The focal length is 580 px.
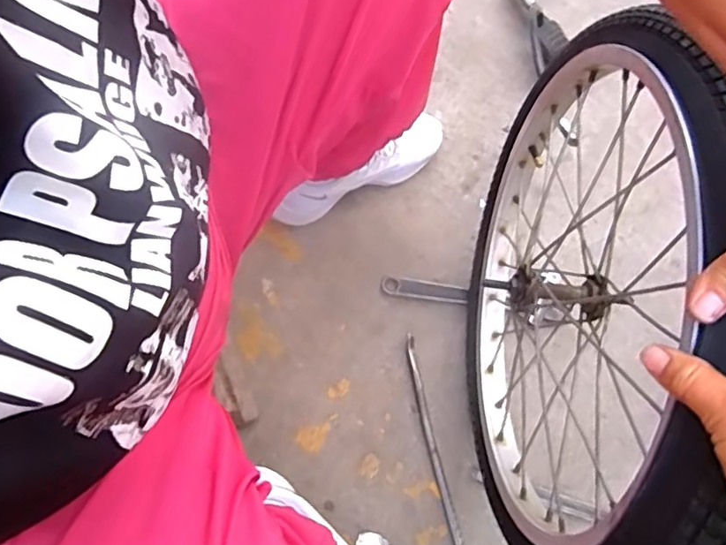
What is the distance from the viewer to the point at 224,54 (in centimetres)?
40.7

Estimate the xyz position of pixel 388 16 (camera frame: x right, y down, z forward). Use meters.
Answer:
(0.018, -0.180, 0.403)

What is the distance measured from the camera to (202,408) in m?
0.443

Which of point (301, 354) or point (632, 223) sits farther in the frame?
point (632, 223)

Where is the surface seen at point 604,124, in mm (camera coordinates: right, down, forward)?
(377, -230, 896)

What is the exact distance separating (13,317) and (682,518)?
329 millimetres

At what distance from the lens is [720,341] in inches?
11.93

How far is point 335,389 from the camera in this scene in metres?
0.721

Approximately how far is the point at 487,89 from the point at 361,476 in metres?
0.592

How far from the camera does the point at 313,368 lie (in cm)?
72.6

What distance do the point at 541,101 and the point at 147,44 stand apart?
43.7 cm

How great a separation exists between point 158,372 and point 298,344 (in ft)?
1.602

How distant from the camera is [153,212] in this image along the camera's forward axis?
8.74 inches

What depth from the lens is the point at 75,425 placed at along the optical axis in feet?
0.748

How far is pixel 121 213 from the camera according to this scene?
8.34 inches

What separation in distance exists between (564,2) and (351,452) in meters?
0.799

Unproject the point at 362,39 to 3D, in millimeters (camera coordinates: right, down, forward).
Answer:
(0, -168, 413)

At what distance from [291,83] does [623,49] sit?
247mm

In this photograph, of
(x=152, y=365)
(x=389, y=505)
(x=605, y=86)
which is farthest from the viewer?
(x=605, y=86)

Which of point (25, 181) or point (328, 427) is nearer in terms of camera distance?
point (25, 181)

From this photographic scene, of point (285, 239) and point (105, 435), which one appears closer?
point (105, 435)

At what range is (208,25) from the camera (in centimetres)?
40.0

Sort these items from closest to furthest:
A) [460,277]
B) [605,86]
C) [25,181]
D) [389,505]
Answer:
1. [25,181]
2. [389,505]
3. [460,277]
4. [605,86]
